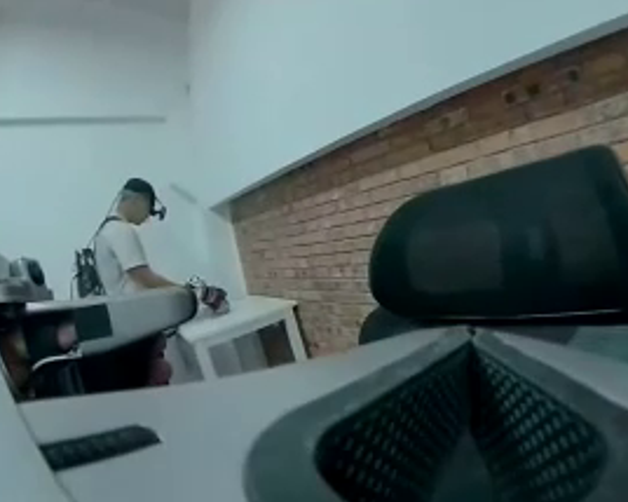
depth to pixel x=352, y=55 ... 1070 mm
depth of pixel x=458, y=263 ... 365 mm
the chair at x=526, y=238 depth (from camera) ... 290 mm
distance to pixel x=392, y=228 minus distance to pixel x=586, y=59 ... -122 mm
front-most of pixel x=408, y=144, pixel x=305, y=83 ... Pixel x=408, y=144
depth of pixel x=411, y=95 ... 900 mm
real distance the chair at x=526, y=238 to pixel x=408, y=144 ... 914 mm
